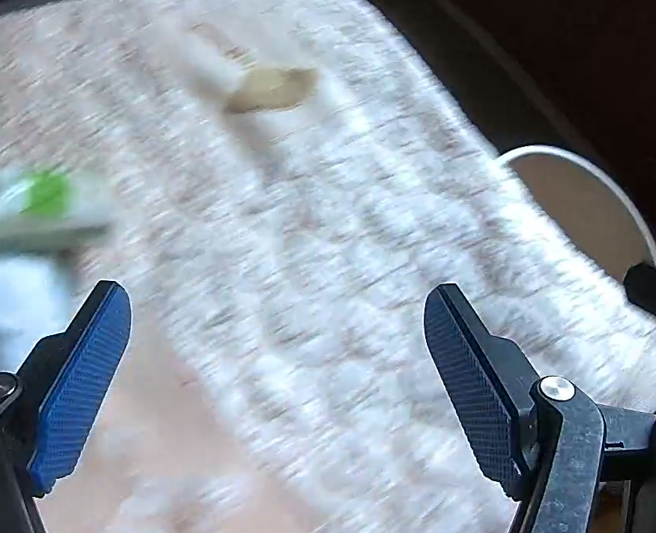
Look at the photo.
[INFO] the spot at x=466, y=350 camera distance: 9.4 cm.
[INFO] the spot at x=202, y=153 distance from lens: 27.4 cm.
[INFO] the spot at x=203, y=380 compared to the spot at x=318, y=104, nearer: The spot at x=203, y=380.
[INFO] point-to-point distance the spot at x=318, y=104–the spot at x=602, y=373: 24.5 cm.
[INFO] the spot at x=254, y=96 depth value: 30.3 cm.
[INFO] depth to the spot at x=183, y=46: 30.9 cm.
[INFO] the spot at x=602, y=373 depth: 22.4 cm.
